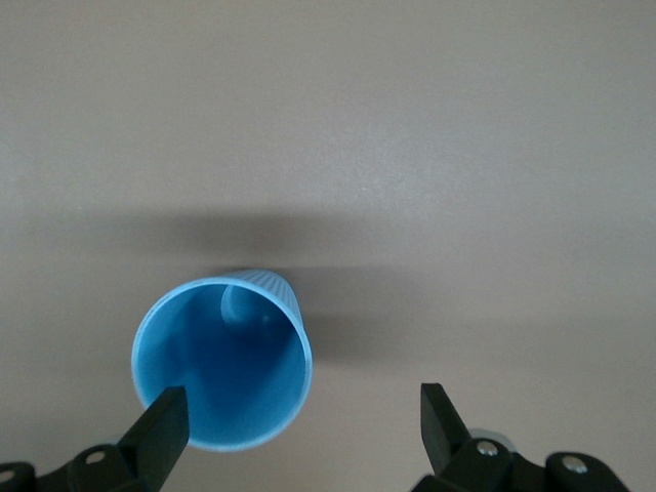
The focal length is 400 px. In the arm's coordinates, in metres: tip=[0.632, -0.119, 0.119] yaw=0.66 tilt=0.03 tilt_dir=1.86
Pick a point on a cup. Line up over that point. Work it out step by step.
Cup: at (223, 337)
Where the gripper would land: (306, 372)
Gap right in the picture ~ -0.062 m
Gap up in the picture ~ -0.013 m, ignoring height (the point only appears above the landing spot because of the viewpoint)
Picture right, in the arm's axes = (cos(yaw), sin(yaw)) = (cos(0.66), sin(0.66)) = (0.790, 0.613)
Picture up, in the arm's axes = (-sin(yaw), cos(yaw)) = (-0.613, 0.790)
Move = gap right * picture right + gap up * picture up = -0.062 * (0.790, 0.613) + (-0.013) * (-0.613, 0.790) = (-0.041, -0.048) m
Goal = tip + move = (0.632, -0.119) + (-0.041, -0.048) = (0.591, -0.167) m
Distance to move = sqrt((-0.041)**2 + (-0.048)**2) = 0.063 m
Lined up to begin with (within 0.02 m)? 0.063 >= 0.02, so no
